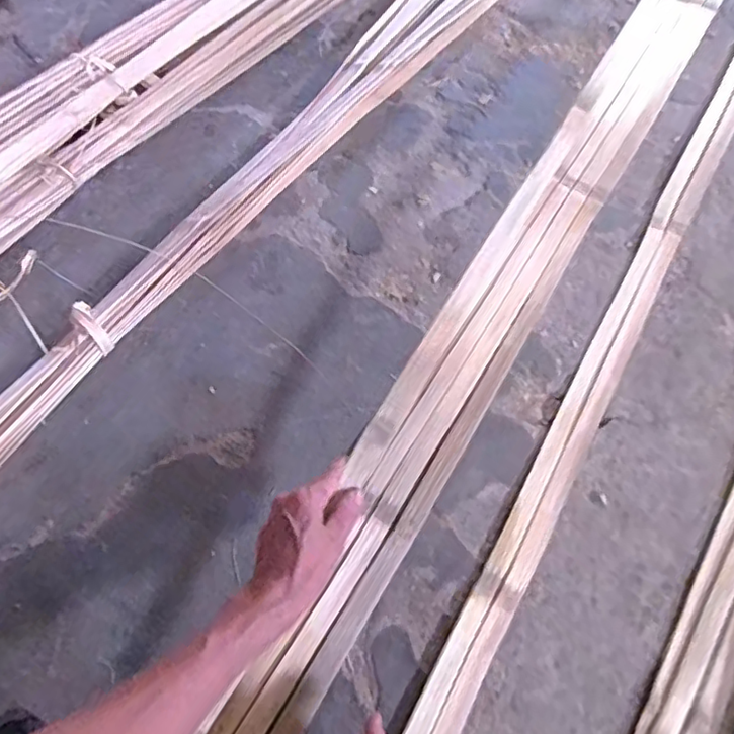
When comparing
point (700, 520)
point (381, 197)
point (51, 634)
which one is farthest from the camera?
point (381, 197)

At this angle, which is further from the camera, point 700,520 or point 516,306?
point 516,306

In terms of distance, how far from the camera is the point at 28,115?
72.4 cm

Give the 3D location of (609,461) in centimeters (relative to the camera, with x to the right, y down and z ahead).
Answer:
(25.3, 9.5, 67.9)

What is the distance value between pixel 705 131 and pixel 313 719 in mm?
920

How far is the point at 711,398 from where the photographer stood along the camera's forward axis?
0.718m

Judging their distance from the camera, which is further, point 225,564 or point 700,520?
point 700,520

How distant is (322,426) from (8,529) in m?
0.333

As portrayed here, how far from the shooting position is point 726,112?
91.9cm

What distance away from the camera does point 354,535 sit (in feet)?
2.000

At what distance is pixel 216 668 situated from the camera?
1.404 ft

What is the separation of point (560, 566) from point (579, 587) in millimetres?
24

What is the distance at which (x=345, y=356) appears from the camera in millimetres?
699

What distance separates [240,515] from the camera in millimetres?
615

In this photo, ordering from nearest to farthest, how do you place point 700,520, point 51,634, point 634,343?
point 51,634, point 700,520, point 634,343

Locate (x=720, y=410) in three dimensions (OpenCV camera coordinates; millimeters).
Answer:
(385, 42, 712)

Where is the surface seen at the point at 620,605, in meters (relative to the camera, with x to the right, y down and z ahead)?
(0.234, 0.221, 0.621)

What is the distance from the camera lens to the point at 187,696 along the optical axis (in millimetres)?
410

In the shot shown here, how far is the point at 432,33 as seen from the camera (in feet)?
3.049

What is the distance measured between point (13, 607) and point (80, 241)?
1.401ft

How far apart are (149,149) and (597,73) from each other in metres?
0.624

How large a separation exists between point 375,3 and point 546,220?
1.723 ft

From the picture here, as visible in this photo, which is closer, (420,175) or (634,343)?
(634,343)
